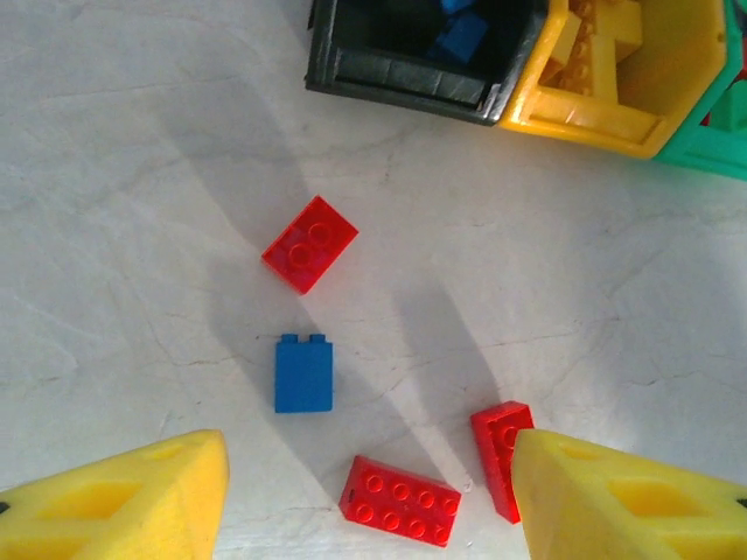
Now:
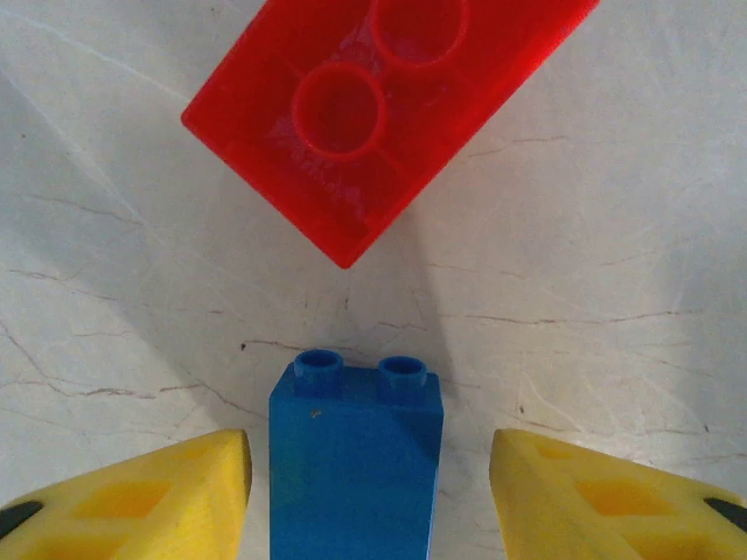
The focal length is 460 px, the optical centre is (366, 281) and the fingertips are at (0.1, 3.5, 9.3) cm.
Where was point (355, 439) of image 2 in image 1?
[304, 358]
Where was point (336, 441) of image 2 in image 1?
[298, 359]
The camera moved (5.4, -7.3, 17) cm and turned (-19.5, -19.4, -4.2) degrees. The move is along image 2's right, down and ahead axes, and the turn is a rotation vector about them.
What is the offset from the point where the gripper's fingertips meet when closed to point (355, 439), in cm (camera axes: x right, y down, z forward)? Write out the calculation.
Match in image 1: (304, 358)
Lens distortion: small
Without the rotation = (304, 358) rotated by (19.5, 19.4, 4.2) degrees = (463, 200)
Parallax in y = 200 - 439 = -239 px
Pixels from centre = 200 - 281 = -81 px
Depth = (focal length · move down - pixels from centre · move ahead) / parallax = (460 · (-7.3) - (-81) · 17) / (-239) = (-3358 - (-1377)) / (-239) = -1981 / (-239) = 8.3 cm
Right of the camera = (x - centre x) · depth / focal length = (355 - 366) · 8.3 / 460 = -0.2 cm
Down from the camera = (y - centre y) · depth / focal length = (439 - 281) · 8.3 / 460 = 2.9 cm
Offset = (right, down, depth) - fingertips = (-0.2, 2.9, 8.3) - (0.1, 3.5, 9.3) = (-0.3, -0.6, -1.0) cm
Between the fingers? maybe
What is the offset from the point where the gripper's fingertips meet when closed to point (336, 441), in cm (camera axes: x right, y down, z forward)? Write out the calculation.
Match in image 1: (298, 359)
Lens distortion: small
Without the rotation = (298, 359) rotated by (19.5, 19.4, 4.2) degrees = (457, 200)
Parallax in y = 200 - 441 = -241 px
Pixels from centre = 200 - 281 = -81 px
Depth = (focal length · move down - pixels from centre · move ahead) / parallax = (460 · (-7.3) - (-81) · 17) / (-241) = (-3358 - (-1377)) / (-241) = -1981 / (-241) = 8.2 cm
Right of the camera = (x - centre x) · depth / focal length = (336 - 366) · 8.2 / 460 = -0.5 cm
Down from the camera = (y - centre y) · depth / focal length = (441 - 281) · 8.2 / 460 = 2.9 cm
Offset = (right, down, depth) - fingertips = (-0.5, 2.9, 8.2) - (0.1, 3.5, 9.3) = (-0.6, -0.6, -1.1) cm
Between the fingers? maybe
